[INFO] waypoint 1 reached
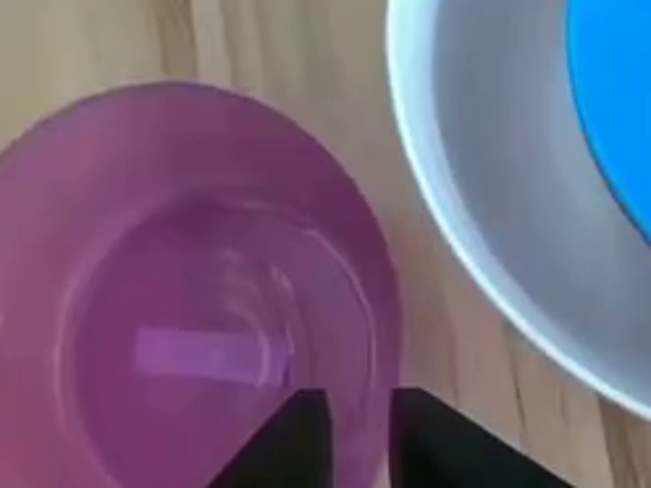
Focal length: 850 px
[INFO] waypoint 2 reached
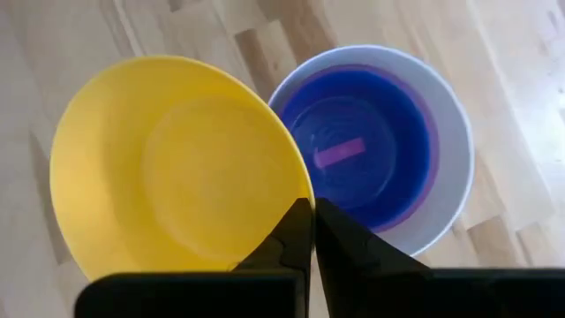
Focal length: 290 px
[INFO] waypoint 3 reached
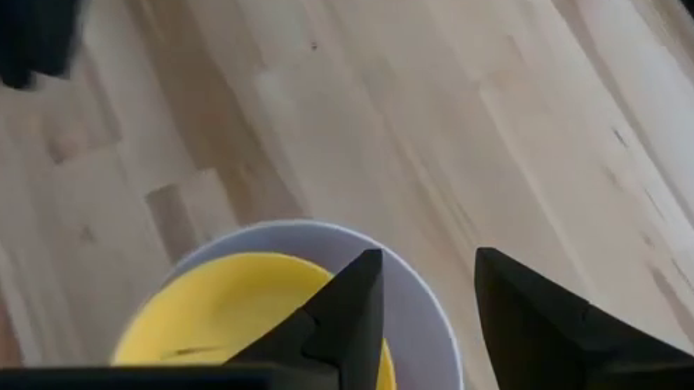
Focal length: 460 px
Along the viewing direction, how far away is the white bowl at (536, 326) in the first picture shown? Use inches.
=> 5.6 inches
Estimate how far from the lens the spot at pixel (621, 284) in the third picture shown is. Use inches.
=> 10.8 inches
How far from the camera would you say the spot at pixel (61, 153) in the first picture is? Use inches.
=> 8.1 inches
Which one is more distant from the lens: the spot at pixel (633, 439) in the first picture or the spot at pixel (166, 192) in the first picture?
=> The spot at pixel (166, 192) in the first picture
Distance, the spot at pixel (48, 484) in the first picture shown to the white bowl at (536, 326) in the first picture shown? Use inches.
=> 5.2 inches
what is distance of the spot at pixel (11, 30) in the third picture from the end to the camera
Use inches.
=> 10.4 inches
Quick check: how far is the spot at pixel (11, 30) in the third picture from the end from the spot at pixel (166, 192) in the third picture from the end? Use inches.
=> 3.4 inches
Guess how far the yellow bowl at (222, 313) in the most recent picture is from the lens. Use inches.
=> 8.8 inches
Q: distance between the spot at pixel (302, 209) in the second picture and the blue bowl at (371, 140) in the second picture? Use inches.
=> 6.6 inches
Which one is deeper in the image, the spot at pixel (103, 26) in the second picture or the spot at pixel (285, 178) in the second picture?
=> The spot at pixel (103, 26) in the second picture
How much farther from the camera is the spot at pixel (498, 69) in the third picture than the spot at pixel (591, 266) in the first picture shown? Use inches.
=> 4.7 inches
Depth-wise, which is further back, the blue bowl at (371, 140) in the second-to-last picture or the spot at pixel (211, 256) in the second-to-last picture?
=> The blue bowl at (371, 140) in the second-to-last picture
